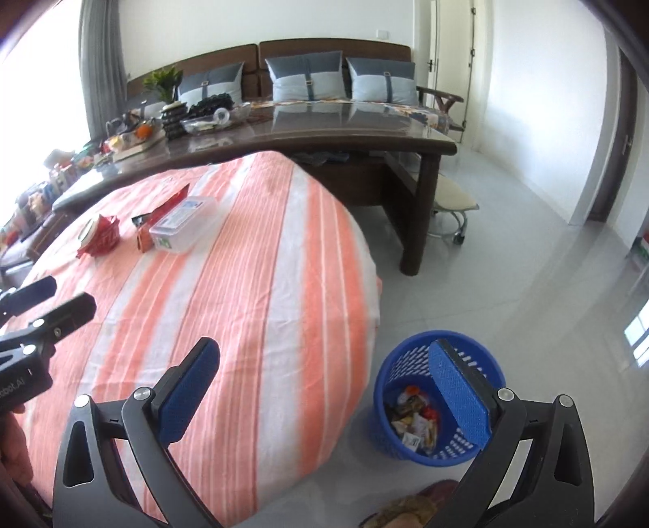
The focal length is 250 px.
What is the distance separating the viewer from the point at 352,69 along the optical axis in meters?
1.49

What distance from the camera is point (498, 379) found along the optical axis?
340 mm

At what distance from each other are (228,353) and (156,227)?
19.5cm

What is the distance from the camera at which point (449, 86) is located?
2130 millimetres

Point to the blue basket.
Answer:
[390, 378]

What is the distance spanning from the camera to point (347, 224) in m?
0.29

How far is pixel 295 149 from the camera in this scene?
0.52 m

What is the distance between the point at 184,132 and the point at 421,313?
1016mm

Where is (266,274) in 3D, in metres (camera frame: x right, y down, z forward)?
(-0.052, 0.006, 0.232)

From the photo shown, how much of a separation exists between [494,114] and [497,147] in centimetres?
36.5

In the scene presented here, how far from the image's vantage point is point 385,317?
2.404 feet

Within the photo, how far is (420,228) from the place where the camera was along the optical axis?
0.74 m

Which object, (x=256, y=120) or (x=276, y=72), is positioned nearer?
(x=256, y=120)

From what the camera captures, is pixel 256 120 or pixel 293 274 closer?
pixel 293 274

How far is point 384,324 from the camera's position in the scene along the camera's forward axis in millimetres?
715

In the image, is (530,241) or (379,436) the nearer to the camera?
(379,436)

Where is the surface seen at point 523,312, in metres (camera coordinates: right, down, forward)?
(0.763, 0.167, 0.710)

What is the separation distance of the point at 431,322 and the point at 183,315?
702mm
